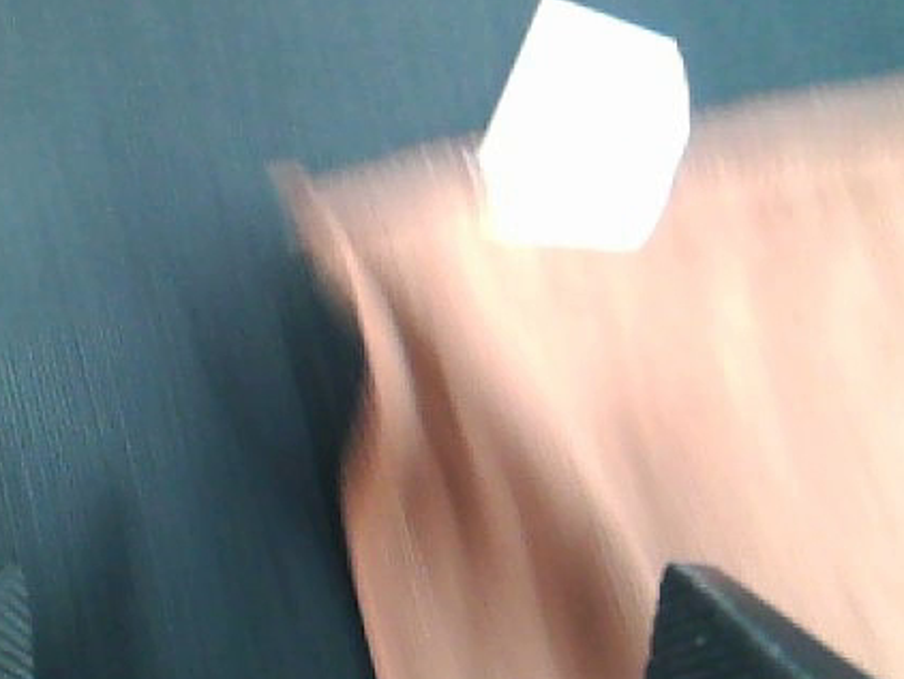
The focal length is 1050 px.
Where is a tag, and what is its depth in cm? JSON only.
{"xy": [581, 125], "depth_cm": 22.0}
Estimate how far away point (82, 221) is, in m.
0.207
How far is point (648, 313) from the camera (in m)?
0.209
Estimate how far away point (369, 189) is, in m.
0.213
